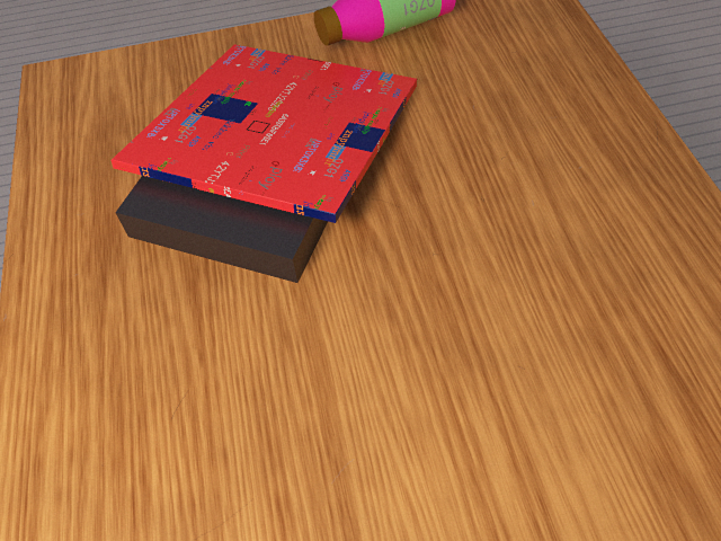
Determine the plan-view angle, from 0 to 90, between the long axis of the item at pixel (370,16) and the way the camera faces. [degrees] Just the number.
66

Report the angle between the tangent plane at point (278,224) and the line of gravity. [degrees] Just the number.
90

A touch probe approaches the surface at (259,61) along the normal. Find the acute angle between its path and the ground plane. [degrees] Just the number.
80

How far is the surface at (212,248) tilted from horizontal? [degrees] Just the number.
90

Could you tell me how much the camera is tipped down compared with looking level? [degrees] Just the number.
54

